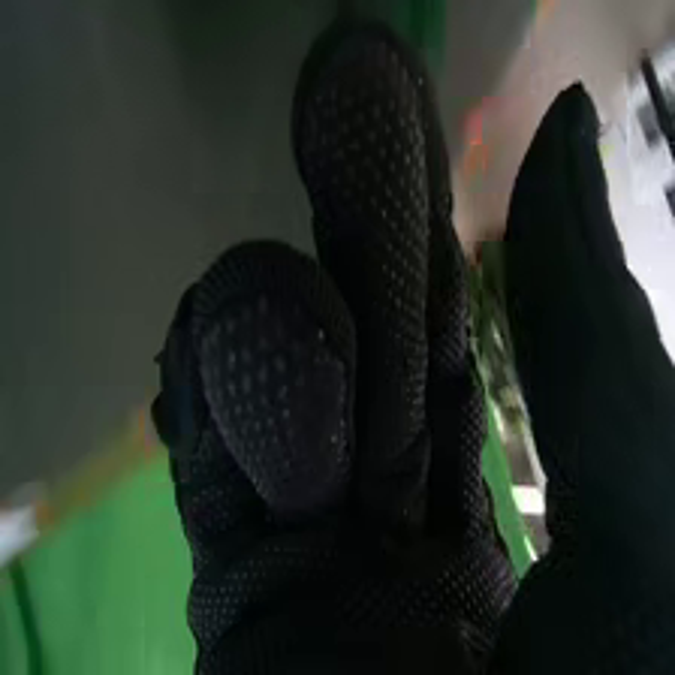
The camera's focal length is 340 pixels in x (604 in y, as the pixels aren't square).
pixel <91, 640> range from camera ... 1124 millimeters
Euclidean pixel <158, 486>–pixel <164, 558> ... 143 millimeters
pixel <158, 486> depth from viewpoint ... 1212 millimeters
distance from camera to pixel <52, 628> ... 1117 millimeters
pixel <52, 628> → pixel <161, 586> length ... 340 millimeters
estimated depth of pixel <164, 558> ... 1181 millimeters
